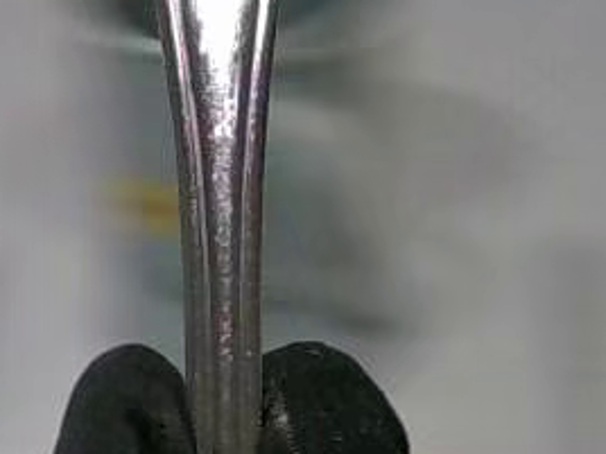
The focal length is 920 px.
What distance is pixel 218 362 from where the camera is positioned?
0.293 feet

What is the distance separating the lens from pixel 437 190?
29.1cm

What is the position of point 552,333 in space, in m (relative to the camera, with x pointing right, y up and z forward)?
(0.062, -0.028, 0.248)

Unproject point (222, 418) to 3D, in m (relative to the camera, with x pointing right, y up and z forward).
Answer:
(-0.008, -0.018, 0.087)

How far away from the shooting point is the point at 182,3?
0.105m

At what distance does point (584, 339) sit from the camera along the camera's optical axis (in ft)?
0.808

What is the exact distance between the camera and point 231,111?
9.9 cm

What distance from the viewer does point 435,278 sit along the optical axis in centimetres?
26.2

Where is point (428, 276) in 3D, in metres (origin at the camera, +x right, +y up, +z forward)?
(0.033, -0.014, 0.262)

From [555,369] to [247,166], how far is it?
0.527ft

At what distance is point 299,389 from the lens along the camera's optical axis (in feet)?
0.269

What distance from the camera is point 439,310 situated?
0.253 m

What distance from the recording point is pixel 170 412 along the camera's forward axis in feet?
0.260
